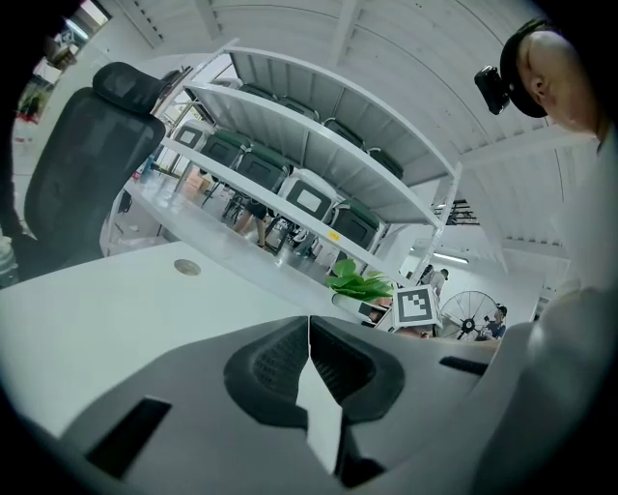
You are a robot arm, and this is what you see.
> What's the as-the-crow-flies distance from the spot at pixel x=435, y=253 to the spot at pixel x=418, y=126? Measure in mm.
4570 mm
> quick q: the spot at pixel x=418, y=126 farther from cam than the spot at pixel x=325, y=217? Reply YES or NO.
YES
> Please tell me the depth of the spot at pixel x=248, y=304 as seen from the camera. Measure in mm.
304 mm
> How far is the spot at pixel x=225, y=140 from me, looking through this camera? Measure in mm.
744 mm
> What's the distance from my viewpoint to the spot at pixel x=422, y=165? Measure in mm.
909 mm
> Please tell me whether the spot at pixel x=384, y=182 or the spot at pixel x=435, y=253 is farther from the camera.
the spot at pixel x=435, y=253
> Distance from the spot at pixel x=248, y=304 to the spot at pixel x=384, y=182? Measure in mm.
890 mm
